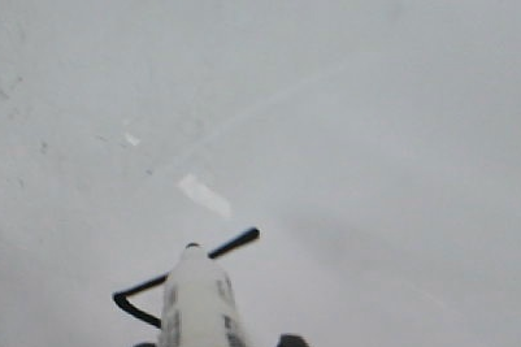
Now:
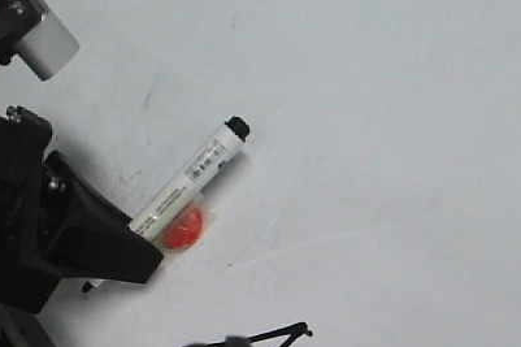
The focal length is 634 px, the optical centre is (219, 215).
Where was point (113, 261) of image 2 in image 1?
moved
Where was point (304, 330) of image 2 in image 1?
[256, 235]
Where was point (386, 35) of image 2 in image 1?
out of view
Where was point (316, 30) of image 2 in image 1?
out of view
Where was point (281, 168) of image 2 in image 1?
[187, 26]
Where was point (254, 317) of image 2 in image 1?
[191, 233]
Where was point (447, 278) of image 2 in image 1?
[432, 117]
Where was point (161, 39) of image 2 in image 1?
out of view
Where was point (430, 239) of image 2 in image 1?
[399, 69]
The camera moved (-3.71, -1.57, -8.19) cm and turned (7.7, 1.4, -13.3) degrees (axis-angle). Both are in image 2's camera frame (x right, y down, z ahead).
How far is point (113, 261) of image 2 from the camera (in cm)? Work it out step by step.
In image 1: it moved, so can't triangulate
Depth ≈ 31.6 cm
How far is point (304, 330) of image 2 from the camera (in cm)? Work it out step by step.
In image 1: (256, 235)
Lens distortion: small
Without the rotation = (256, 235) rotated by (-7.7, -1.4, 13.3) degrees = (225, 327)
Parallax in x = 225 - 304 = -79 px
Pixels from centre = 225 - 219 = 6 px
Depth = (focal length × move right - pixels from centre × move ahead) / parallax = (634 × (-3.71) - 6 × (-8.19)) / (-79) = (-2352.14 - (-49.14)) / (-79) = -2303 / (-79) = 29.2 cm
